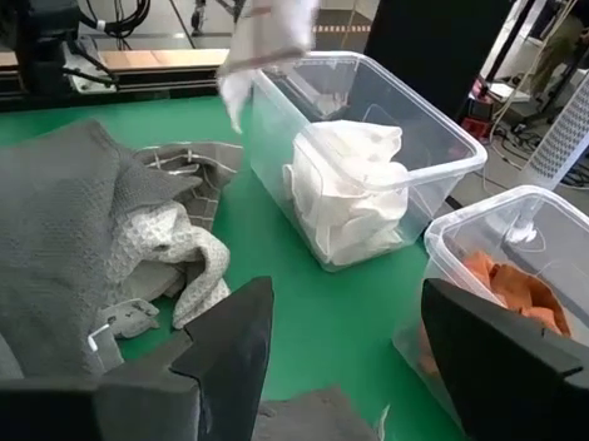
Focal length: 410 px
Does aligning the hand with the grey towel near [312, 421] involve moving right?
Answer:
no
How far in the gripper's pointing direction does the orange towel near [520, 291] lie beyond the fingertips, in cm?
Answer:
25.6 cm from the fingertips.
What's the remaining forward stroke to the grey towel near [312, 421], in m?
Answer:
Approximately 0.140 m.
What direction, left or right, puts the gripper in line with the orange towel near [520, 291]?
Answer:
Right, no doubt.
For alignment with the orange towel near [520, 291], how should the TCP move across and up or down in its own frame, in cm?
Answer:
It's 19.2 cm to the right and 14.7 cm down.
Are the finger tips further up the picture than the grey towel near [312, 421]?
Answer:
Yes.
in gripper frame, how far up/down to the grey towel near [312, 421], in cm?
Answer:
The up/down offset of the grey towel near [312, 421] from the tool axis, in the gripper frame, is 19.4 cm down.
